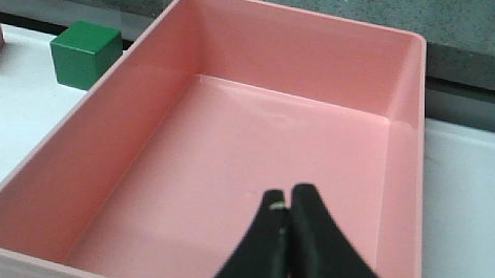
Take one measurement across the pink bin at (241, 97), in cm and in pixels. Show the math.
Real size ≈ 25.4 cm
Edges: (19, 165), (422, 173)
Size in pixels = √((422 - 19)² + (173 - 165)²) = 403 px
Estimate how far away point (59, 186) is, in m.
0.35
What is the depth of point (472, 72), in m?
0.52
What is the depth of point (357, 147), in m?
0.50
